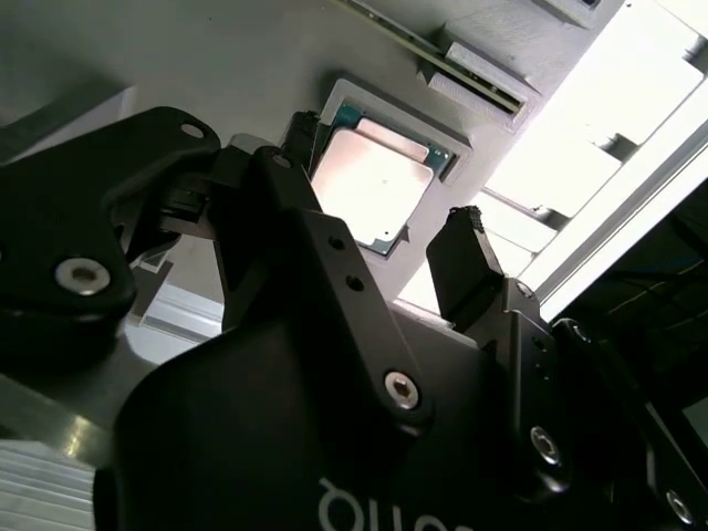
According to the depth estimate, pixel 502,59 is 15.6 cm from the camera.
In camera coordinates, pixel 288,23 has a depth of 15.2 cm.
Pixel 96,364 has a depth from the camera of 6.4 cm.
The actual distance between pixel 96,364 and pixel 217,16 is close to 13.4 cm.
